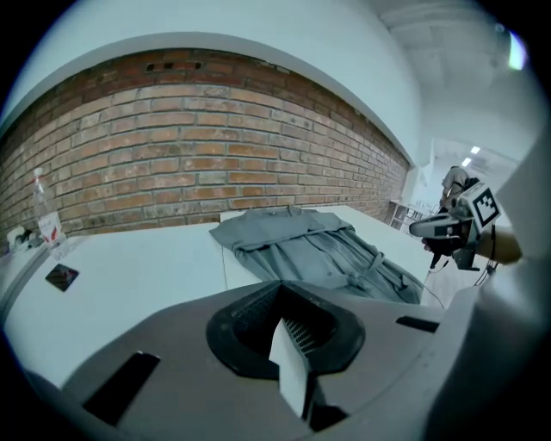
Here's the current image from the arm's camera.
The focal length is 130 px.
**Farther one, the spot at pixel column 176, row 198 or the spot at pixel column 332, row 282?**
The spot at pixel column 176, row 198.

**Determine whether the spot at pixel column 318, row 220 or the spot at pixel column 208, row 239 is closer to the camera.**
The spot at pixel column 208, row 239.

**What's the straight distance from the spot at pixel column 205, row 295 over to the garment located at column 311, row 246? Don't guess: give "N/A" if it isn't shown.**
Roughly 264 mm.

